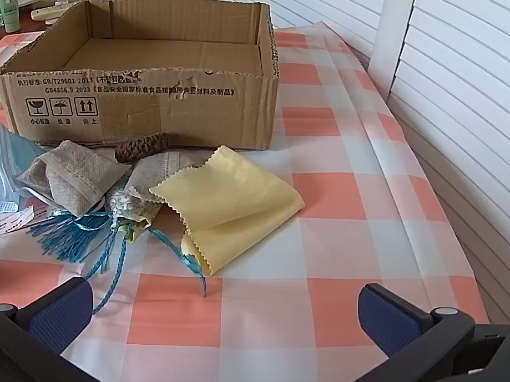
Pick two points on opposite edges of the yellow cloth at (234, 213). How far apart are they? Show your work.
Actual size ~ 7.3 cm
Opposite edges: (200, 165), (256, 244)
Apparent size = sqrt((256 - 200)**2 + (244 - 165)**2) = 97 px
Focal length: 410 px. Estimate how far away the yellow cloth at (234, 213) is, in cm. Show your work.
Depth = focal length * actual size / apparent size = 410 * 7.3 / 97 = 30.9 cm
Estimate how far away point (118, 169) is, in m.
0.310
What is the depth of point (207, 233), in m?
0.282
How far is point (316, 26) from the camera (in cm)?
66.0
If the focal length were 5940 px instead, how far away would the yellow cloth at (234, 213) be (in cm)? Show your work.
Depth = focal length * actual size / apparent size = 5940 * 7.3 / 97 = 447.0 cm
